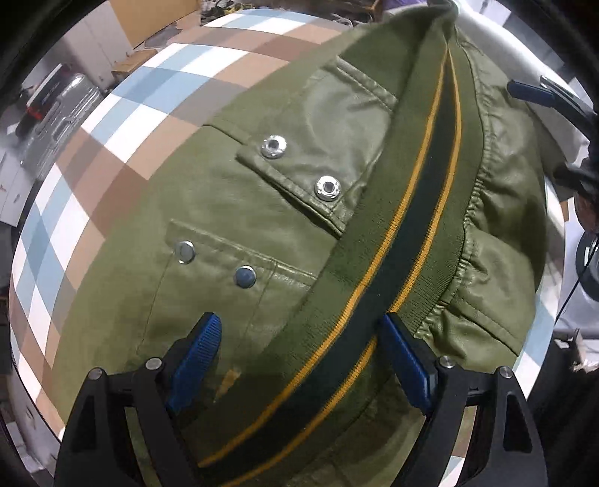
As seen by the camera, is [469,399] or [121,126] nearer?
[469,399]

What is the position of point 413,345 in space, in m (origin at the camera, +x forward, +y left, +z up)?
(0.083, -0.047, -0.037)

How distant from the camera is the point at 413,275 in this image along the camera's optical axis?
0.374 feet

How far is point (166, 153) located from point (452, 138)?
0.760ft

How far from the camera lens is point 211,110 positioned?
17.8 centimetres

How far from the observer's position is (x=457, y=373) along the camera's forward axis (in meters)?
0.060

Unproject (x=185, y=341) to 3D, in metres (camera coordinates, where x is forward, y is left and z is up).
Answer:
(0.085, 0.048, -0.037)

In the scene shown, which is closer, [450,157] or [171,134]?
[450,157]

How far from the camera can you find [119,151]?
17.2cm

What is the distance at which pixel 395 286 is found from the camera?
11.3 cm

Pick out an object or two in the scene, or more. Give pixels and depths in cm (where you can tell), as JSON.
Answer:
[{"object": "checked bedspread", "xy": [124, 124], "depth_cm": 18.0}, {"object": "olive green jacket", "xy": [262, 210]}]

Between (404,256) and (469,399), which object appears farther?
(404,256)

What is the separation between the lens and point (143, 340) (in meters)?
0.116

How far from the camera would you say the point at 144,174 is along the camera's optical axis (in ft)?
0.539

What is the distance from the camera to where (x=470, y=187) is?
12.2cm

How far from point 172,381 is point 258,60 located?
0.981 ft

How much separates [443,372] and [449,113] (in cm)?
17.5
